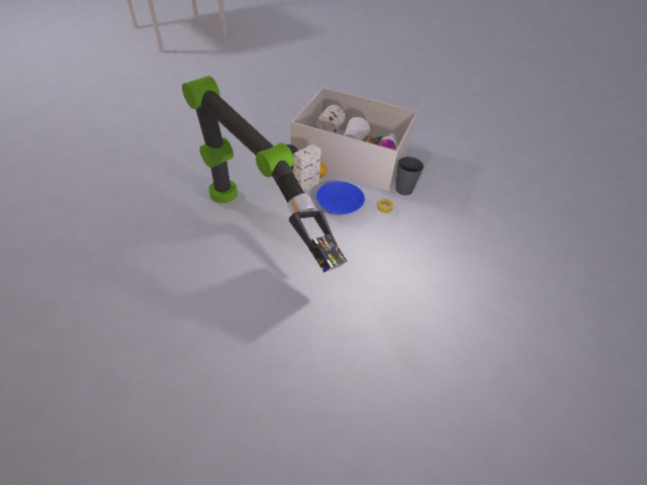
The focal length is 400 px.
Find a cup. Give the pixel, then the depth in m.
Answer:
(357, 128), 1.504 m

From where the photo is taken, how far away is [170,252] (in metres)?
1.226

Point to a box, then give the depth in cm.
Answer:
(328,254), 102.6 cm

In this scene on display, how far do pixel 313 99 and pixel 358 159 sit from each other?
33.5 centimetres

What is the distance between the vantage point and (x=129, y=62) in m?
2.059

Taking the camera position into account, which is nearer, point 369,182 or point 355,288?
point 355,288

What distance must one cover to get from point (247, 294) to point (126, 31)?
6.622ft

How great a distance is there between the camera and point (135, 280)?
3.770 feet

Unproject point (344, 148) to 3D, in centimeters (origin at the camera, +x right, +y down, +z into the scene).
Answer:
(7.4, -33.6, 142.8)

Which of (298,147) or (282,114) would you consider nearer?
(298,147)

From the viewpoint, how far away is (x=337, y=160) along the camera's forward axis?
1477 mm

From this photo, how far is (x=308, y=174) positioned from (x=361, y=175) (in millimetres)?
205

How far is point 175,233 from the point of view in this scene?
127.8 cm

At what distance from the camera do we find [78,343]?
3.318 ft

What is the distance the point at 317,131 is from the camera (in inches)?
56.09

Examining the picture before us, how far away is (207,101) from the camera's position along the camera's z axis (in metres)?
1.130

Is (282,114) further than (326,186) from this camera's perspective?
Yes

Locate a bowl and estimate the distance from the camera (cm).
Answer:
(340, 197), 143.3 cm

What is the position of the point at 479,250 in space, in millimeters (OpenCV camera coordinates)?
(507, 25, 1302)

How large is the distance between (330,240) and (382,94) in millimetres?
1194
